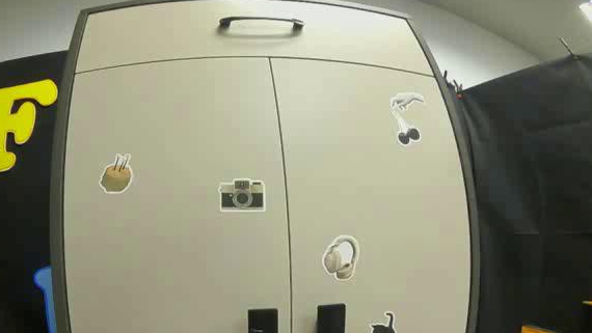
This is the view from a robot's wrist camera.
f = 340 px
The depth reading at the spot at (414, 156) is 0.426 metres.
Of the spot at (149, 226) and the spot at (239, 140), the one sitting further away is the spot at (239, 140).
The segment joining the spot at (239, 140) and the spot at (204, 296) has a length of 0.205 metres.
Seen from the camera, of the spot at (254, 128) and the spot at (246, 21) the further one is the spot at (246, 21).
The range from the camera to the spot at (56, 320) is 0.263 metres.
